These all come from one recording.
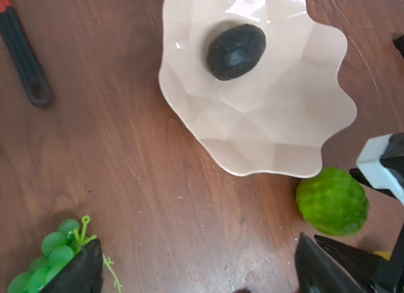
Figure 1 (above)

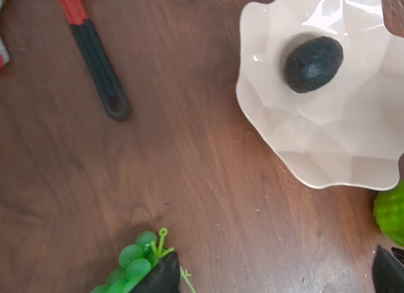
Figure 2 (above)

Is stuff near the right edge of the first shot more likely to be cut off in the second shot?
yes
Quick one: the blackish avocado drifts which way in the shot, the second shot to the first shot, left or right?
left
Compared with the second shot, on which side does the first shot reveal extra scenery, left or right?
right
